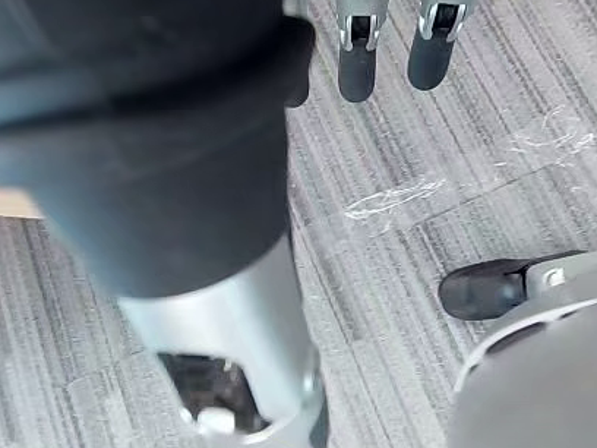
(1) Could you estimate how far point [300, 315] is from the camera?
Solution: 2.7 inches.
(2) is the camera less than 20 inches away from point [38, 268]
Answer yes or no.
Solution: No.
(3) which is deeper point [319, 38] or point [65, 210]
Solution: Point [319, 38].
(4) point [334, 327] further than 10 inches from cam
Answer yes or no.
Solution: Yes.
(5) distance point [319, 38] and point [334, 327]
Solution: 16.8 inches.
(6) Of point [588, 21] and point [85, 375], which is a longer way from the camera?
Solution: Point [85, 375].
